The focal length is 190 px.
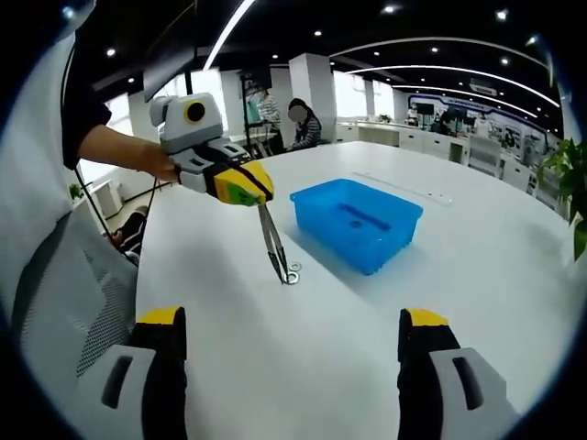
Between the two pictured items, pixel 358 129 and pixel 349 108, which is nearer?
pixel 358 129

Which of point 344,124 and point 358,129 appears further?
point 344,124

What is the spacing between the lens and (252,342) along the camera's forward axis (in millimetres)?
150

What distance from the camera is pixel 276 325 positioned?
16.5 centimetres

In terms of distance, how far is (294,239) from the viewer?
0.28 metres

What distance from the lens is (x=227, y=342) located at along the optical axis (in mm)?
149

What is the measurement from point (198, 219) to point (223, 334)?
281 millimetres

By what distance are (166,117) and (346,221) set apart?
29.4cm

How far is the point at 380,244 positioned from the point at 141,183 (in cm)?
466.5

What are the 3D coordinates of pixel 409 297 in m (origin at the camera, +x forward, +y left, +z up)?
(0.170, -0.123, -0.078)

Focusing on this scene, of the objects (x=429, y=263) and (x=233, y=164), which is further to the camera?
(x=429, y=263)

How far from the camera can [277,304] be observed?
0.615ft

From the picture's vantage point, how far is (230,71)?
328.7 cm

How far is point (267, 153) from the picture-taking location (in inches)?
93.83

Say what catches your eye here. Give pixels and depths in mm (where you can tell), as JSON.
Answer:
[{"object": "container", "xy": [358, 221], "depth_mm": 305}, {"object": "washers", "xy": [292, 273], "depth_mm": 225}, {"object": "tweezers", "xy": [272, 242]}, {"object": "white power strip", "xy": [404, 188], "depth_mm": 414}]

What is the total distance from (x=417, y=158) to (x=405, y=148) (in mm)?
1953

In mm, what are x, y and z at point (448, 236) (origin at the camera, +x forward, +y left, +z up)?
(243, -253, -19)

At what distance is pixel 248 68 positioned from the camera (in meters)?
1.48
